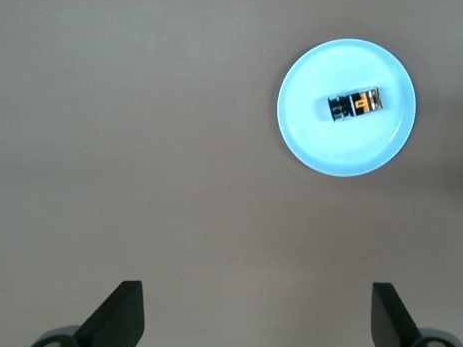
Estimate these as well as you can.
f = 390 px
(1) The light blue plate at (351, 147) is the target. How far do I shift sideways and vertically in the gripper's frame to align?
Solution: right 108 mm; up 42 mm
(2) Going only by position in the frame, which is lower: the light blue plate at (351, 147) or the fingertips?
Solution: the fingertips
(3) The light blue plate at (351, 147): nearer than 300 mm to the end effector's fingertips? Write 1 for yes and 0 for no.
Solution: 0
